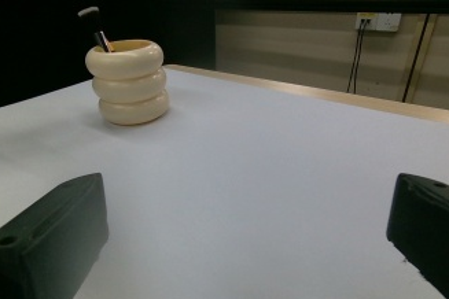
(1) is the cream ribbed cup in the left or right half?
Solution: left
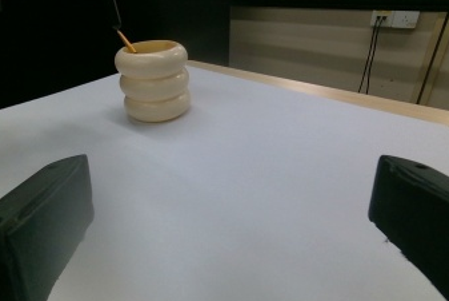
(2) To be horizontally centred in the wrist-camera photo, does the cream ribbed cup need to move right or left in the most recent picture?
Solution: right
